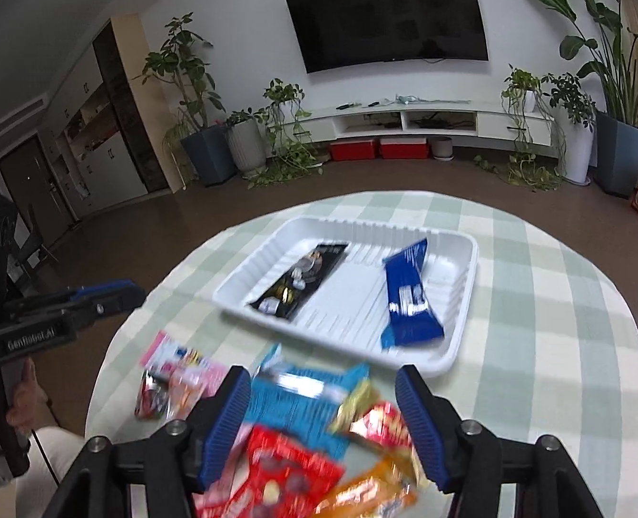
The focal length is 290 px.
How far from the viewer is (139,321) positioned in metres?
0.376

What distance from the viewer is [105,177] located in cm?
312.9

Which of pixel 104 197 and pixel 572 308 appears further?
pixel 104 197

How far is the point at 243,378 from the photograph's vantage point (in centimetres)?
9.8

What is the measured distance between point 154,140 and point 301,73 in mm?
1643

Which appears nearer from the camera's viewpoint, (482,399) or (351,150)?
(482,399)

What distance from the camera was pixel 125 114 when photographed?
94.68 inches

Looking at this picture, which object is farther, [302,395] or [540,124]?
[540,124]

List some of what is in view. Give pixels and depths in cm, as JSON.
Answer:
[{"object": "black snack pack", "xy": [302, 276], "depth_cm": 33.7}, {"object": "light blue pack", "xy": [302, 404], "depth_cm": 19.5}, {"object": "white tray", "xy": [459, 290], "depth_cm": 26.4}, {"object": "orange pack", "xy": [354, 513], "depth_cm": 13.4}, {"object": "red pack", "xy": [269, 494], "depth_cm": 13.7}]

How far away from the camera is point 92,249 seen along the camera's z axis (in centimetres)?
240.3

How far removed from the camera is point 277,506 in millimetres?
131

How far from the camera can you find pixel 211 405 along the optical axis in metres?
0.079

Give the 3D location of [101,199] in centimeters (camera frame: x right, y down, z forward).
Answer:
(-326.9, -102.5, 344.2)

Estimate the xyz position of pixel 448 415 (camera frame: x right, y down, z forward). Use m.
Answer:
(0.040, 0.047, 0.073)

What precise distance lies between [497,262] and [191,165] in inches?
121.76

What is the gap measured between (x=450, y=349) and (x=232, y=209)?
6.378 ft

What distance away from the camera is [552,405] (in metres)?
0.160

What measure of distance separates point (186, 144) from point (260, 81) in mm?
856
